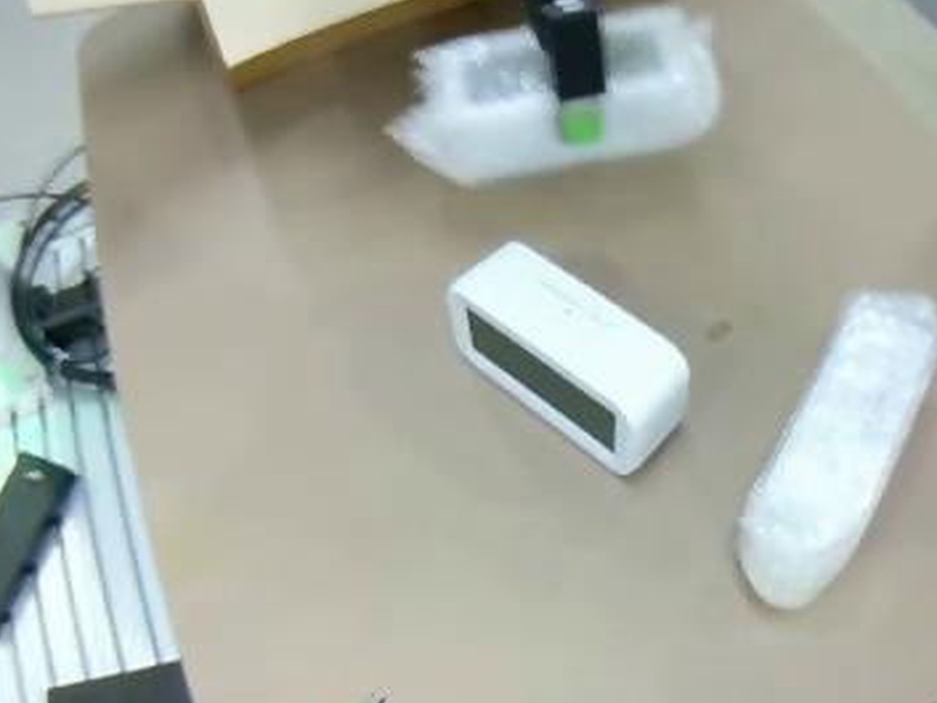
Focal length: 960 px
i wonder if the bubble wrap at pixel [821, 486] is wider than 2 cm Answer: yes
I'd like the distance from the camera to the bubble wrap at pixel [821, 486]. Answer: 43.2 cm
